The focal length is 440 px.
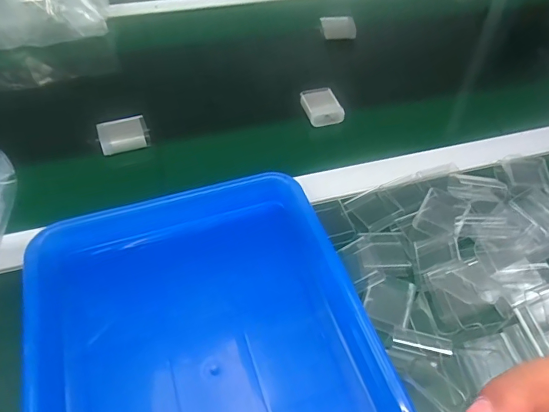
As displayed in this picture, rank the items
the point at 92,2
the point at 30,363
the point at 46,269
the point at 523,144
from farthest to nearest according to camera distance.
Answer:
the point at 92,2 → the point at 523,144 → the point at 46,269 → the point at 30,363

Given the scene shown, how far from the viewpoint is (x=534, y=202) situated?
425mm

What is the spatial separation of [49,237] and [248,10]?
464 mm

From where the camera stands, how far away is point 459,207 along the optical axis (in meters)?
0.423

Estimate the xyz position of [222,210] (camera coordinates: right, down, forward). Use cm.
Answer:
(-5.1, 0.4, 44.1)

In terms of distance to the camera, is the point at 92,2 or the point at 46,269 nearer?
the point at 46,269

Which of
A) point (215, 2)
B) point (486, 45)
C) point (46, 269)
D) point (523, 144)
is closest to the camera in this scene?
point (46, 269)

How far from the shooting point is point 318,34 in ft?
2.206

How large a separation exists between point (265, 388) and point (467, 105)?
3.583 feet

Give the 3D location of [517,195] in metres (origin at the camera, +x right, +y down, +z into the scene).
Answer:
(0.245, -0.011, 0.432)

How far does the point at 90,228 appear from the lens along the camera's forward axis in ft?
1.346

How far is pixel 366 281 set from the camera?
39.4 cm

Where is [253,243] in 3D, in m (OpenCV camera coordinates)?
(-0.019, 0.036, 0.423)

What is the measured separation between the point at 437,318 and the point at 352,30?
46.8cm

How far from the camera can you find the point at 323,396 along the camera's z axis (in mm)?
333

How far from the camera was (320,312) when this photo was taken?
0.371m

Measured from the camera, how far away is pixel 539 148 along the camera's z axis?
0.524 meters

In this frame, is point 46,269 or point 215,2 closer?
point 46,269

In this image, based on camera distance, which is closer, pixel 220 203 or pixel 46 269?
pixel 46 269

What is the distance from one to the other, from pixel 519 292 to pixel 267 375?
0.753ft

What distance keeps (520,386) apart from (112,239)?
35.7 centimetres

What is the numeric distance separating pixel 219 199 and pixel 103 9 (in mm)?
413

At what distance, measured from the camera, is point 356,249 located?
421 mm
